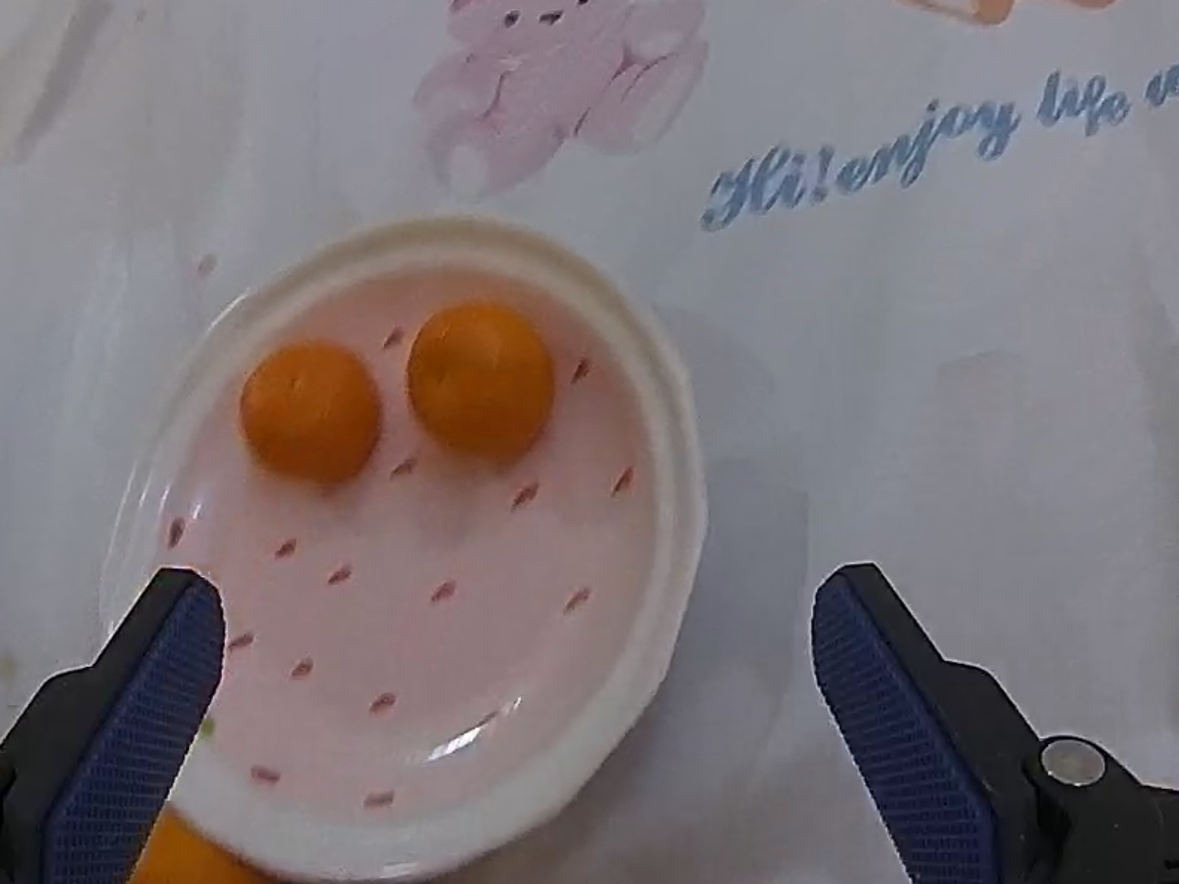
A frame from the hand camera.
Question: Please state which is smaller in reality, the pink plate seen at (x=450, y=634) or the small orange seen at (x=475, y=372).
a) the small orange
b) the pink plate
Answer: a

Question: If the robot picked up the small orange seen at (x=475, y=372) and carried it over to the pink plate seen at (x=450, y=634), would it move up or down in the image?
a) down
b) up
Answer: a

